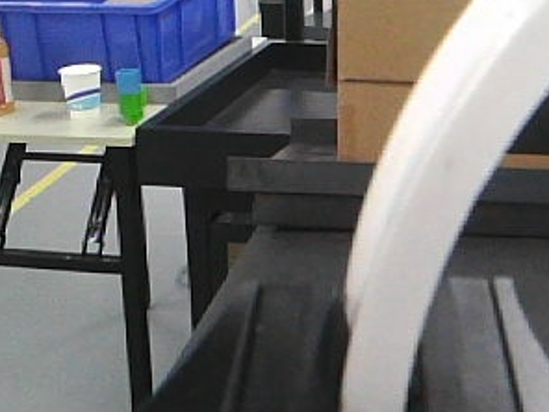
Operator: How far from the camera would you say point x=51, y=338 is?
Robot: 225.9 cm or so.
Operator: Find out if point x=379, y=325 is farther than 10 cm from the camera
Robot: no
Operator: Which is nearer to the camera, would you say: point x=0, y=344 or point x=414, y=386?
Robot: Point x=414, y=386 sits closer.
Operator: Roughly how far is point x=407, y=65 from point x=0, y=344 in the actual scene?
Robot: Somewhere around 159.1 cm.
Operator: From this vantage point, how far off is point x=407, y=65?
Robot: About 94.2 cm from the camera.
Operator: Looking at this photo, what's the depth of point x=277, y=359?
Robot: The camera is 9.2 cm from point x=277, y=359.
Operator: Please report the distance between the lens and point x=178, y=93.
Robot: Estimated at 163.1 cm.
